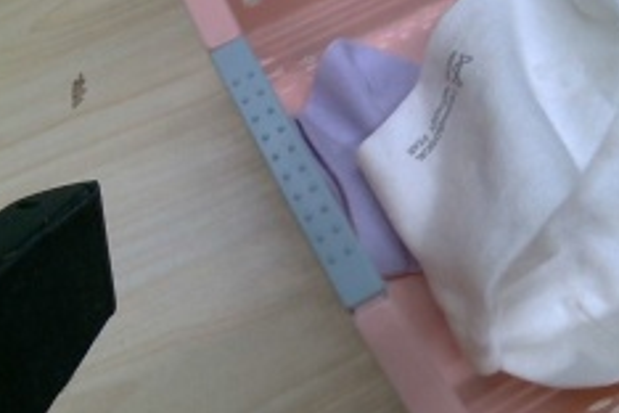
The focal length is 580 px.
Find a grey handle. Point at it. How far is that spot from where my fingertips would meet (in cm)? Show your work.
Where the fingertips would meet: at (400, 214), depth ~ 11.2 cm
Grey handle: at (297, 170), depth ~ 14.2 cm
Forward = object depth - fingertip depth = 14.2 - 11.2 = 3.0 cm
Right of the fingertips ~ -2.3 cm
Down from the fingertips ~ -1.0 cm
Straight-line distance = sqrt(forward**2 + right**2 + down**2) = sqrt(3.0**2 + (-2.3)**2 + (-1.0)**2) = 3.9 cm
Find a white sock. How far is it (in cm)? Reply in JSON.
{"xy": [551, 186], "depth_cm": 17.1}
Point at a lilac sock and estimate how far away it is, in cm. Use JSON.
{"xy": [353, 107], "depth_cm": 22.6}
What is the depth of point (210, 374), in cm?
20.8
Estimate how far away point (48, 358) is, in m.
0.07
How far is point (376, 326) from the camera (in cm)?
13.1
